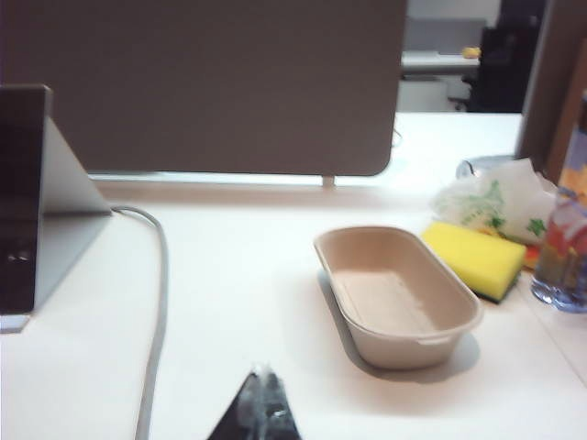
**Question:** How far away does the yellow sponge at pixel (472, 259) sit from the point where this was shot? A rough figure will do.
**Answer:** Approximately 42 centimetres

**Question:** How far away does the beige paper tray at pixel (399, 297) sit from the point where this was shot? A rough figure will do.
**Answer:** Approximately 41 centimetres

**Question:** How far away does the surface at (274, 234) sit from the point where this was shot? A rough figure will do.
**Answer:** Approximately 55 centimetres

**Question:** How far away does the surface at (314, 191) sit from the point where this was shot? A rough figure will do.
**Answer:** Approximately 69 centimetres

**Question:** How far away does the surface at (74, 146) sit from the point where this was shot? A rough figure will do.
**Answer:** Approximately 70 centimetres

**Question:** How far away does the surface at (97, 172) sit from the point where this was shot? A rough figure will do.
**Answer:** Approximately 73 centimetres

